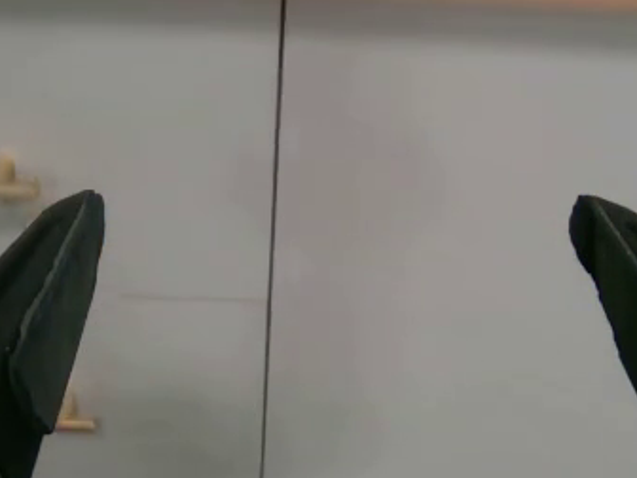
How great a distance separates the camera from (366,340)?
48.0cm

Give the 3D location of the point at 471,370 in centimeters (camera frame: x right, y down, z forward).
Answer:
(12.6, 10.9, 52.0)

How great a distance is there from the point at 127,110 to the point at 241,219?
0.098 m

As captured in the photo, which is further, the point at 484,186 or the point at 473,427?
the point at 473,427

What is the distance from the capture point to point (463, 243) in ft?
1.341

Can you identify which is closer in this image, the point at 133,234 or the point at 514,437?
the point at 133,234

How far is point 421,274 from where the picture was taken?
42.8 centimetres

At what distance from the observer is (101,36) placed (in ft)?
0.954

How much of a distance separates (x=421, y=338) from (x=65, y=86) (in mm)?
312

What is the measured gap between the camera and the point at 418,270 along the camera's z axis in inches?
16.72

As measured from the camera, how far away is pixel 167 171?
35.3cm

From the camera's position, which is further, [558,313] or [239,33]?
[558,313]

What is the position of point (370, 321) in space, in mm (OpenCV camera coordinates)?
(38, 61, 463)

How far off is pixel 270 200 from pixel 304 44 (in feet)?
0.340

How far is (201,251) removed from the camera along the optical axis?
400 mm

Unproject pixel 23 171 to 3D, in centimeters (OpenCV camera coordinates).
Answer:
(-16.8, -3.9, 34.5)

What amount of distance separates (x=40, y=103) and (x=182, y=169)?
0.082 metres

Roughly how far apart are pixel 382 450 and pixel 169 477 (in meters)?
0.213

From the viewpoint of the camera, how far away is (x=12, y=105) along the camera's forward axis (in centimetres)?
31.5

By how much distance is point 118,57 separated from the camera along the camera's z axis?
0.300 meters

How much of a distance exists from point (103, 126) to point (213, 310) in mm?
165
